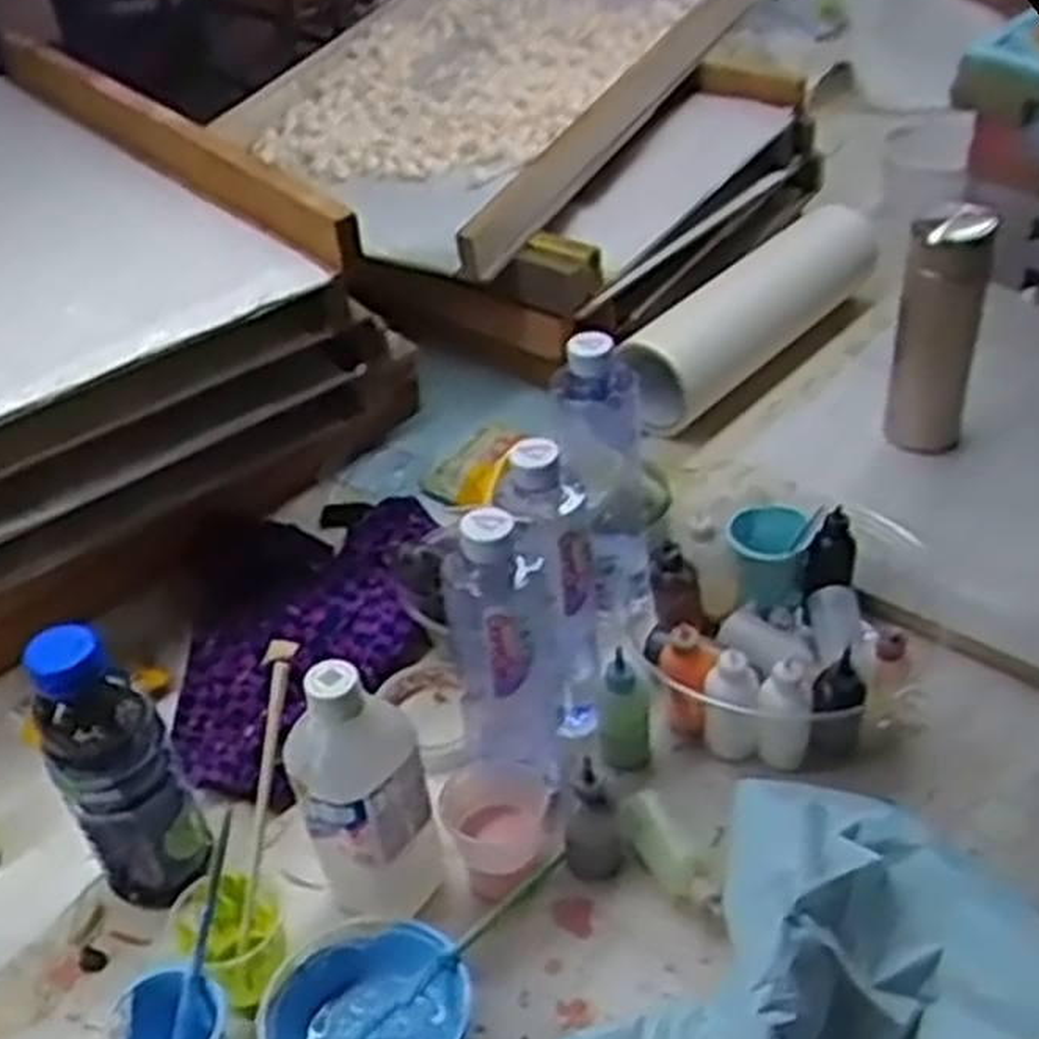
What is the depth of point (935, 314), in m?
1.11
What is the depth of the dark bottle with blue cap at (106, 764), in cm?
76.2
